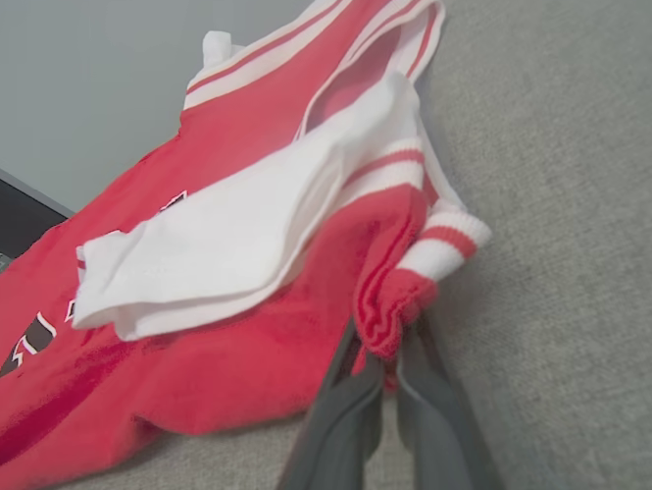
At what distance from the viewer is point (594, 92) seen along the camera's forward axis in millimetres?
122

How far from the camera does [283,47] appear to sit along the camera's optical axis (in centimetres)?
25.9

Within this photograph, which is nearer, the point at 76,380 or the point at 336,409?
the point at 336,409

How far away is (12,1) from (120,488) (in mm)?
648

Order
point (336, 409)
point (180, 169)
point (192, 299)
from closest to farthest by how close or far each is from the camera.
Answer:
point (336, 409) < point (192, 299) < point (180, 169)

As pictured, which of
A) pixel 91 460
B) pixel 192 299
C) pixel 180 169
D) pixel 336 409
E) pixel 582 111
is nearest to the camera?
pixel 336 409

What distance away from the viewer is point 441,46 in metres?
0.18

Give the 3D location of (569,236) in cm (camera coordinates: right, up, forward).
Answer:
(5.6, 0.2, 10.6)

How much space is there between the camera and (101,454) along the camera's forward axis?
0.17 metres

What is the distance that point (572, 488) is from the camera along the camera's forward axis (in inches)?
3.23

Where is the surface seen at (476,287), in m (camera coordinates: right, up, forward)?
(0.037, -0.010, 0.116)

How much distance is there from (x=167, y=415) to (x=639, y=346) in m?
0.12

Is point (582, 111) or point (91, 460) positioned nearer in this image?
point (582, 111)

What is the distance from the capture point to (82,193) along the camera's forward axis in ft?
2.71

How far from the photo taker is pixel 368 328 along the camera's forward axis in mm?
86

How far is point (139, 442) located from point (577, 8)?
7.77 inches

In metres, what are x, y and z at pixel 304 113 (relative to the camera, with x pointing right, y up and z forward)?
(-0.009, 0.055, 0.203)

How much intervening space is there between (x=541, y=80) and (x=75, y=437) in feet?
0.65

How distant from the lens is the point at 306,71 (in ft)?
0.76

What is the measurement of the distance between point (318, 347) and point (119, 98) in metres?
0.68

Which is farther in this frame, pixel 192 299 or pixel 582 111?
pixel 192 299

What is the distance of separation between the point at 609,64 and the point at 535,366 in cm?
8.7

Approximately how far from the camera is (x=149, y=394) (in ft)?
0.50
